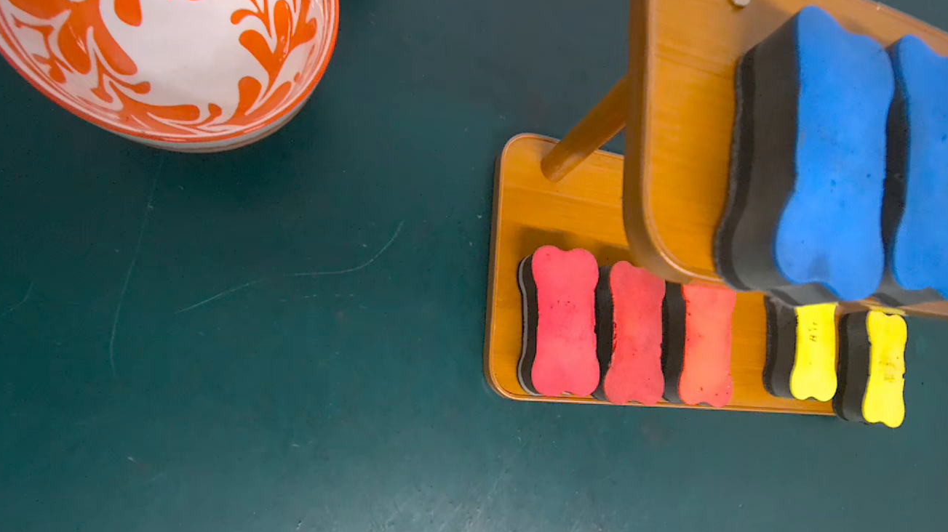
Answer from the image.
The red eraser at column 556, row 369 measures 0.036m across.
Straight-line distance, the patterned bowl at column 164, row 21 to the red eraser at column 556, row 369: 0.221m.
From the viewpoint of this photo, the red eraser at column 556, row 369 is 0.241m away.
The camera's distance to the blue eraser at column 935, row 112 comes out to 0.139m.
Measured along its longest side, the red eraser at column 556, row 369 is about 0.070m.
